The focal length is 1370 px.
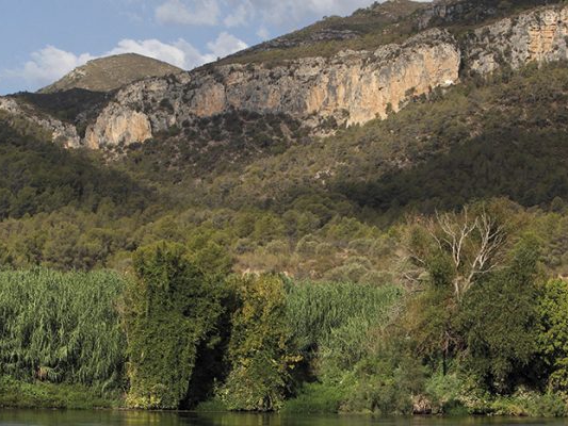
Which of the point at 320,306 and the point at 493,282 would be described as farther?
the point at 320,306

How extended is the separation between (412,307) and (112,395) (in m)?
14.1

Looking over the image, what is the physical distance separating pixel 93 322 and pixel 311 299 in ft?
50.2

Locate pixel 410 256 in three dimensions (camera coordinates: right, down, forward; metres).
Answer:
(6.06, 2.06, 65.56)

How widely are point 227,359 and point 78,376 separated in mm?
6625

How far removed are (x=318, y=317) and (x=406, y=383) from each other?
40.4 feet

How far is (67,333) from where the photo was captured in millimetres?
61135

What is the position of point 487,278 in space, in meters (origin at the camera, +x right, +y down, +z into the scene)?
(9.00, 2.90, 60.68)

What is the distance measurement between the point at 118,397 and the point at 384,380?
11813mm

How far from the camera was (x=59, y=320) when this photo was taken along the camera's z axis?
61.8m

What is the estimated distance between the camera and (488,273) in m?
61.1

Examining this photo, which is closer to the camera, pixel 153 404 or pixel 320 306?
pixel 153 404

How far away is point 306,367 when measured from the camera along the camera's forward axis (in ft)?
220

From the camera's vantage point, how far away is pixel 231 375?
6042 cm

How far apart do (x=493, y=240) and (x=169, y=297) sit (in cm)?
1560

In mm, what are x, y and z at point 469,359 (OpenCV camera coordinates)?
(8146, 6438, 60263)

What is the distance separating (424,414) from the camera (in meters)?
60.5

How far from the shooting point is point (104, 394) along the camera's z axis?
60.3 m

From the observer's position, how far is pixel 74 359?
200 ft

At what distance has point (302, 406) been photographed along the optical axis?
62135 mm
